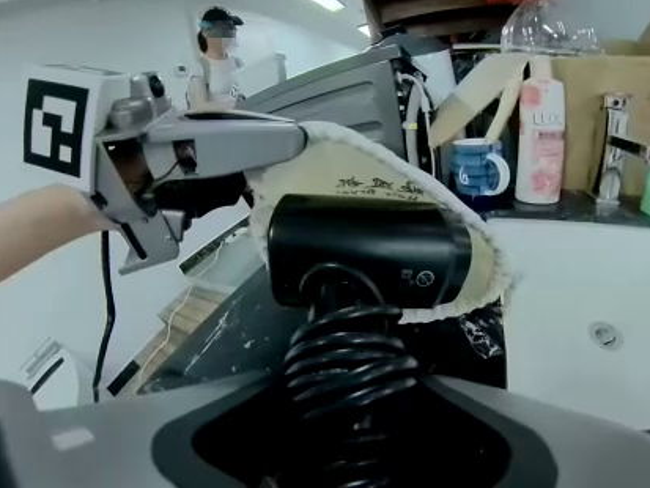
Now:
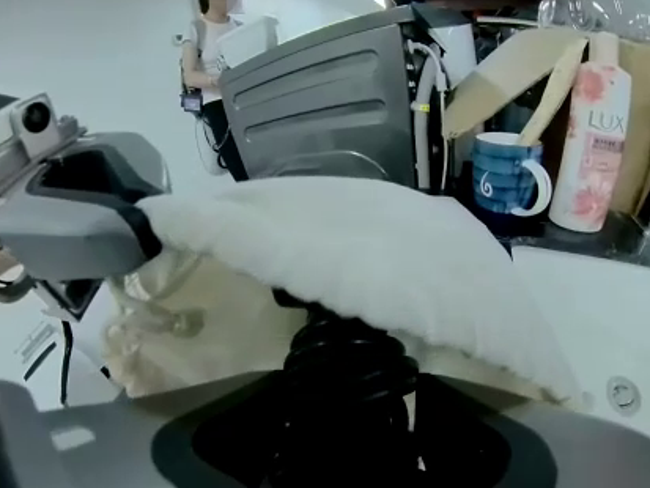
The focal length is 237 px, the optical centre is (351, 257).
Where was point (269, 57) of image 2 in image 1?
[281, 88]
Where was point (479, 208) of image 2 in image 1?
[461, 195]
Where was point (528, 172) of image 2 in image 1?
[492, 162]
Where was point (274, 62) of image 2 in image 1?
[285, 92]
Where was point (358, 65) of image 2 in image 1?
[357, 94]
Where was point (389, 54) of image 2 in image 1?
[382, 84]
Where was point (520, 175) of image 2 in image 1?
[487, 165]
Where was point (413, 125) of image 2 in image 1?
[404, 140]
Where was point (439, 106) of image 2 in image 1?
[425, 123]
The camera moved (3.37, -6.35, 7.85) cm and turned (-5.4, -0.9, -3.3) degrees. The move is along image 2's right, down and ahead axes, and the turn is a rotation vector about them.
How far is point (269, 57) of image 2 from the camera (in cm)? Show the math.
Same point in image 1: (281, 88)
Lens distortion: too large to triangulate
Estimated depth ~ 41.8 cm
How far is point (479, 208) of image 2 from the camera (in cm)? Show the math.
Same point in image 1: (461, 195)
Lens distortion: too large to triangulate
Estimated depth ~ 26.0 cm
